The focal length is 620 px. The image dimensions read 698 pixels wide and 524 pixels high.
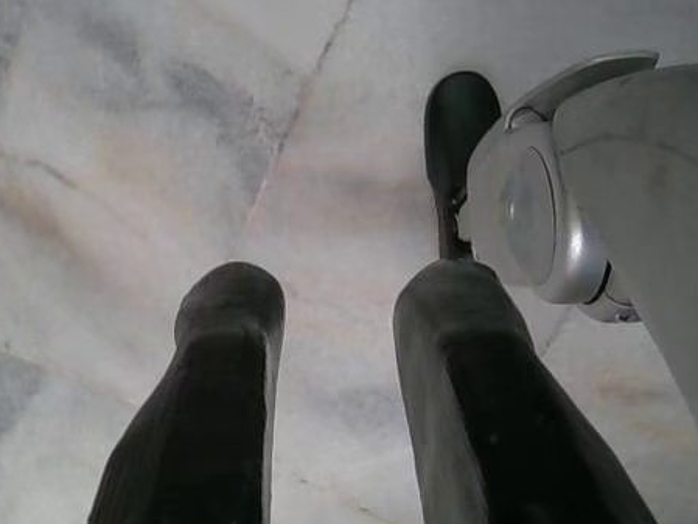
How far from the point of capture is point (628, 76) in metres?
0.19

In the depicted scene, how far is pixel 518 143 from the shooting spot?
0.881 ft

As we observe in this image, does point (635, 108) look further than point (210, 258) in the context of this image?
No

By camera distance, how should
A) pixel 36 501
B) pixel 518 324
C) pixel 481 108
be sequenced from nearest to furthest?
1. pixel 518 324
2. pixel 481 108
3. pixel 36 501

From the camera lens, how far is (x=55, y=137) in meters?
0.55

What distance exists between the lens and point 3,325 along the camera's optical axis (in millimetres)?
593

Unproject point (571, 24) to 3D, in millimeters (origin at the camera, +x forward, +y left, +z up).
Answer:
(535, -182, 196)

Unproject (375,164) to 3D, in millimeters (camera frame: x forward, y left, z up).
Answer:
(560, -22, 86)

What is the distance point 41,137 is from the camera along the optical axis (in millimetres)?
553

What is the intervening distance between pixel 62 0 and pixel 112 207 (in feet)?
0.61

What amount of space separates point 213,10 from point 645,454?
57.8 centimetres

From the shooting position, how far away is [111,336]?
595mm

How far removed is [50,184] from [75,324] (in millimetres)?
138

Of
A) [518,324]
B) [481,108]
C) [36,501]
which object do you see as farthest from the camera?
[36,501]

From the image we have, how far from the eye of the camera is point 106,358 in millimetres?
600

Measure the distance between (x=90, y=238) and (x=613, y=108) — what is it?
1.646 ft

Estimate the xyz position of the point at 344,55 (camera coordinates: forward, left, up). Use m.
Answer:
(0.542, 0.005, 0.177)

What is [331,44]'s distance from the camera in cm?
53.9

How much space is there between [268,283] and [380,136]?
1.487 feet

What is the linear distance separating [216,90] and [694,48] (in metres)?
0.40

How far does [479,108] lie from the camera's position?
20.40 inches

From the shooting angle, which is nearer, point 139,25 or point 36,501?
point 139,25
